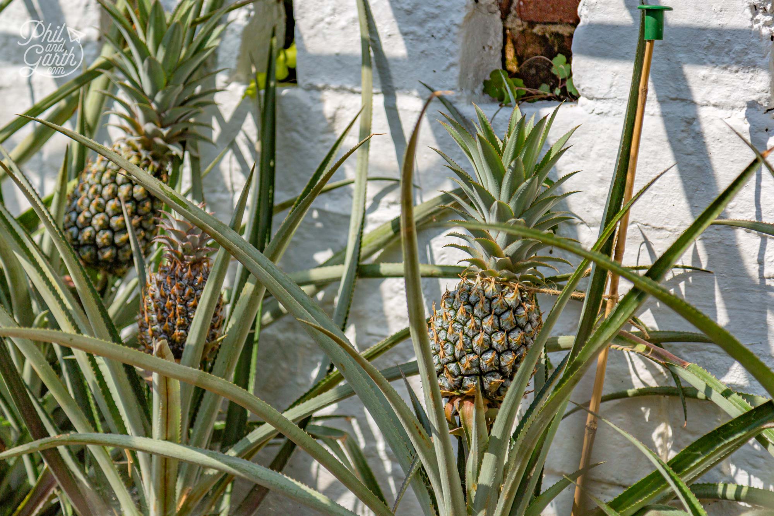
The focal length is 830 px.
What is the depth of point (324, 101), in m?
1.170
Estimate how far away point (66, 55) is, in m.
1.370
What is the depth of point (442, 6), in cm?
106.4
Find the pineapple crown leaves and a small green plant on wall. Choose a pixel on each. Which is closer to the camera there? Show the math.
Pineapple crown leaves: at (507, 193), depth ≈ 83.8 cm
Small green plant on wall: at (532, 94), depth ≈ 111.8 cm
Depths: 83.8 < 111.8
Closer: pineapple crown leaves
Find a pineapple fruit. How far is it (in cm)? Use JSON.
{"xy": [495, 257], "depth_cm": 85.4}
